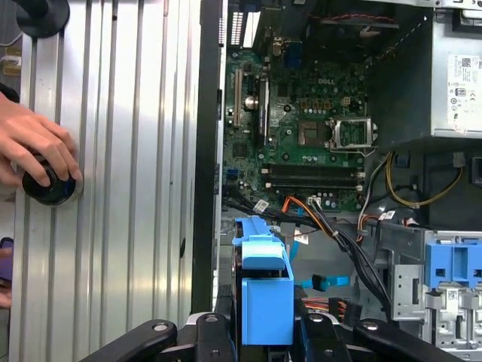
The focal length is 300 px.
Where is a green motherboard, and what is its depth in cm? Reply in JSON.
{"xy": [306, 97], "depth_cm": 46.3}
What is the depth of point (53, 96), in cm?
46.0
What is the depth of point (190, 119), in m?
0.474
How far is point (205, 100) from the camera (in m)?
0.298
